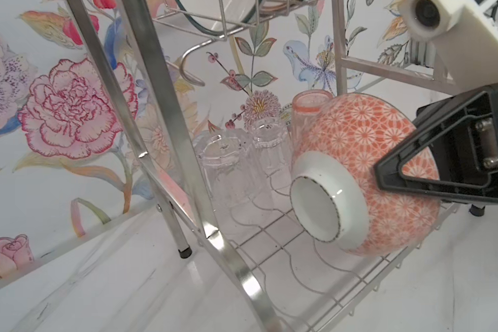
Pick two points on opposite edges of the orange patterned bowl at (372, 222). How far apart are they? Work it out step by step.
Physical size ≈ 10.2 cm
Opposite edges: (332, 100), (382, 254)
Size in pixels = sqrt((382 - 332)^2 + (254 - 100)^2) = 162 px
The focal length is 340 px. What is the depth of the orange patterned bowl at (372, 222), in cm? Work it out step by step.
Distance from the camera = focal length * physical size / size in pixels = 340 * 10.2 / 162 = 21.4 cm
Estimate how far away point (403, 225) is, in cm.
21.0
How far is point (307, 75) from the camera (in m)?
0.73
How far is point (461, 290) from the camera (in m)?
0.36
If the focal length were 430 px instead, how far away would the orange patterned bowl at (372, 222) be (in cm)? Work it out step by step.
Distance from the camera = focal length * physical size / size in pixels = 430 * 10.2 / 162 = 27.1 cm
